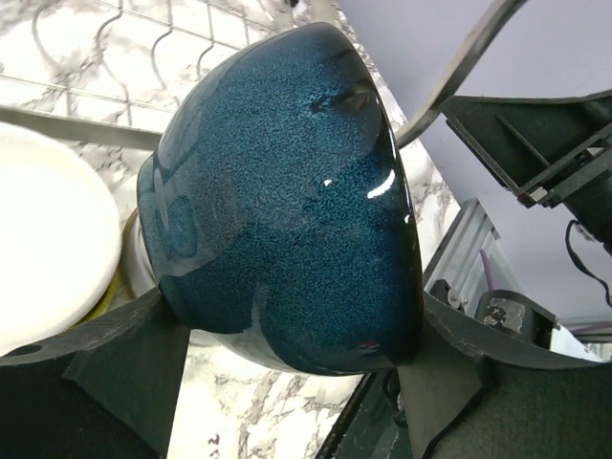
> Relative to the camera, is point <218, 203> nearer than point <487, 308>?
Yes
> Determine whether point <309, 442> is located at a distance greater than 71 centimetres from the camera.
No
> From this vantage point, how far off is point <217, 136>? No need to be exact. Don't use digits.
Nine centimetres
